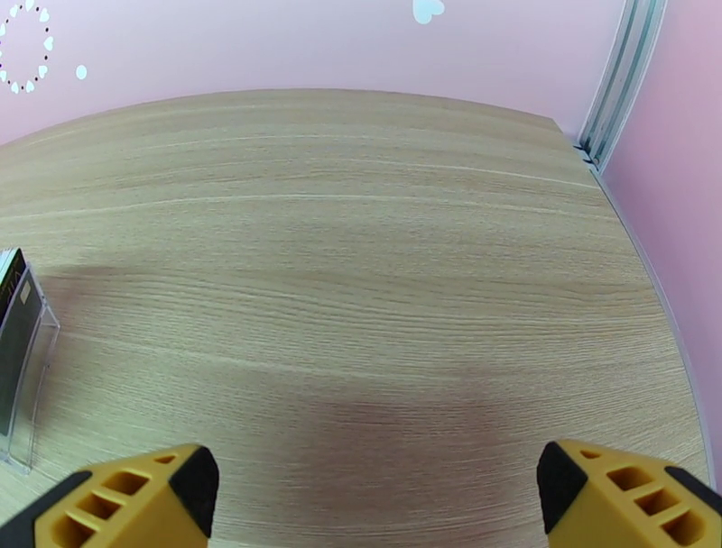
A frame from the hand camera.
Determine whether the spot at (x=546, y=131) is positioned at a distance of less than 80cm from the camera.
Yes
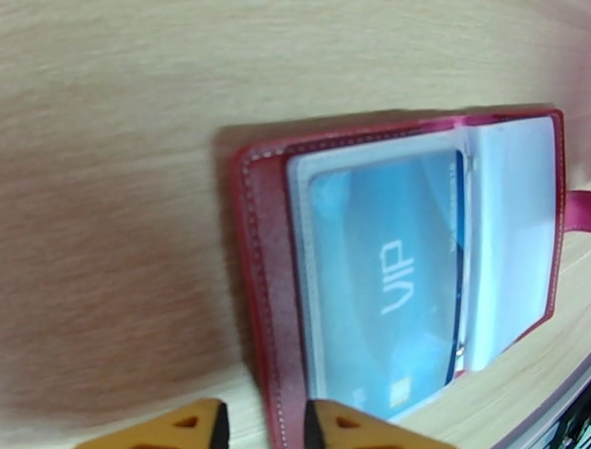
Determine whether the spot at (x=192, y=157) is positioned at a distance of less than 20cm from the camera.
Yes
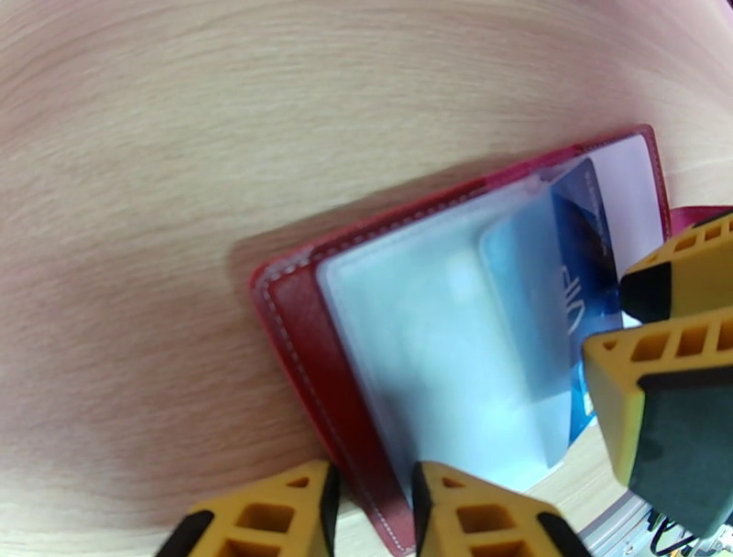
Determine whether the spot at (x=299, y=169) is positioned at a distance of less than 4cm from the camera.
No
